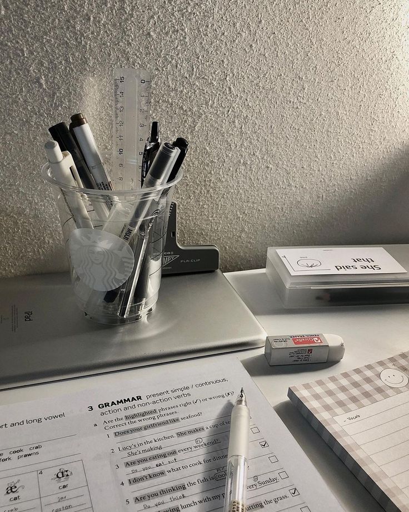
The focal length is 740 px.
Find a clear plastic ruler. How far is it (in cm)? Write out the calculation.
Position in the image: (130, 126)
Edges: (125, 189), (132, 69)
Size in pixels = sqrt((132 - 125)^2 + (189 - 69)^2) = 120 px
True size: about 8.8 cm
Distance from the camera = focal length * true size / size in pixels = 740 * 8.8 / 120 = 54.3 cm
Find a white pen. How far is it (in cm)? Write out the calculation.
Position in the image: (67, 178)
Edges: (50, 140), (85, 227)
Size in pixels = sqrt((85 - 50)^2 + (227 - 140)^2) = 94 px
True size: about 6.2 cm
Distance from the camera = focal length * true size / size in pixels = 740 * 6.2 / 94 = 48.8 cm
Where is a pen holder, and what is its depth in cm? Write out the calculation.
Position in the image: (114, 246)
Edges: (106, 191), (125, 322)
Size in pixels = sqrt((125 - 106)^2 + (322 - 191)^2) = 132 px
True size: about 9.2 cm
Distance from the camera = focal length * true size / size in pixels = 740 * 9.2 / 132 = 51.6 cm
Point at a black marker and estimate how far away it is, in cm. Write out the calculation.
Position in the image: (74, 152)
Edges: (55, 124), (93, 188)
Size in pixels = sqrt((93 - 55)^2 + (188 - 124)^2) = 74 px
True size: about 5.0 cm
Distance from the camera = focal length * true size / size in pixels = 740 * 5.0 / 74 = 50.0 cm
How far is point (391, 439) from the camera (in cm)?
45.1
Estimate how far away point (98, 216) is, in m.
0.511
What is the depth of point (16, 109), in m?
0.546
